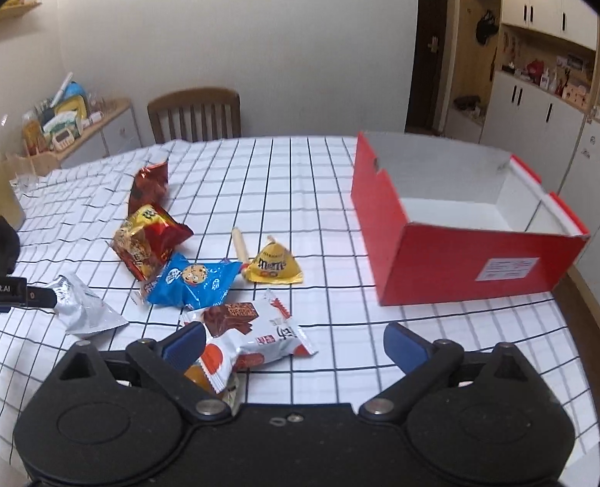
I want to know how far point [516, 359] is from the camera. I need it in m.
0.066 meters.
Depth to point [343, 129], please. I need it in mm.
1262 millimeters.
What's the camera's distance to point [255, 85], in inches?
42.7 inches.
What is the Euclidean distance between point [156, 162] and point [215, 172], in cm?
16.5 centimeters.
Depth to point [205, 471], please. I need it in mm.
35 millimeters.
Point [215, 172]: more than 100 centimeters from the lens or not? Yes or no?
No.
